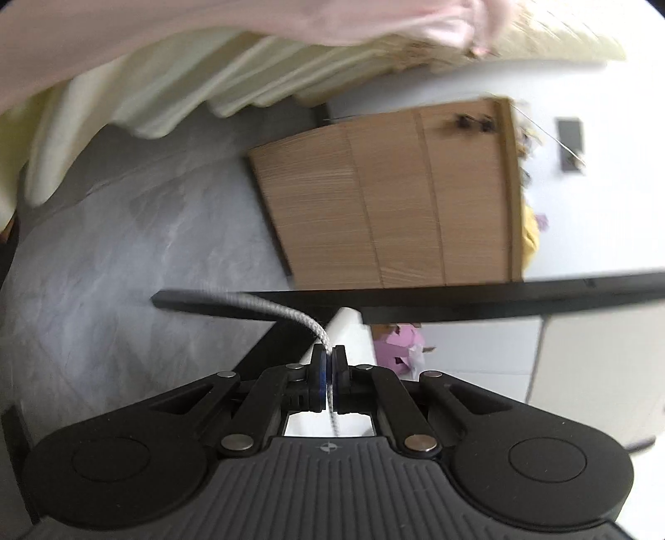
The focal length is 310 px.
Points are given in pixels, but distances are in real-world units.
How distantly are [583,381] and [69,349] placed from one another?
2.282 ft

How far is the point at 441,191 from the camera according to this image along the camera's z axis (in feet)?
1.73

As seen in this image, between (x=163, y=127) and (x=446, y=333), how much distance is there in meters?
1.00

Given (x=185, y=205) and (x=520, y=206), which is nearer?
(x=520, y=206)

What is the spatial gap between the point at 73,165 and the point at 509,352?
116.2 centimetres

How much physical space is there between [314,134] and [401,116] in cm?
17.6

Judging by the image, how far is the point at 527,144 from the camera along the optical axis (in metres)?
0.70

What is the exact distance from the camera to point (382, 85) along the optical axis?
2.672 feet

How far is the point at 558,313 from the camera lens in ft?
0.74

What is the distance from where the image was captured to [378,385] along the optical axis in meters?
0.09

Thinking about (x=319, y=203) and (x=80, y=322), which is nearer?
(x=80, y=322)

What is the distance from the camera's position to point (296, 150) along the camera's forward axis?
0.60 metres

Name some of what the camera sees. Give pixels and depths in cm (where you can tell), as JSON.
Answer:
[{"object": "white shoelace", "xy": [290, 315]}, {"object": "floor", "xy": [124, 270], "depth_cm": 44.8}]

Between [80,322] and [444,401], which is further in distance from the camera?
[80,322]

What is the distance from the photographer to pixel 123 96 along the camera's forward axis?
200mm

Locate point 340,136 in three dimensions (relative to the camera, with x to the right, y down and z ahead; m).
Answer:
(0.023, -0.269, 0.550)

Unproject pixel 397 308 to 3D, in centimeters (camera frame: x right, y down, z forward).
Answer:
(6.4, 2.8, 28.2)

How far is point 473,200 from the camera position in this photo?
510mm
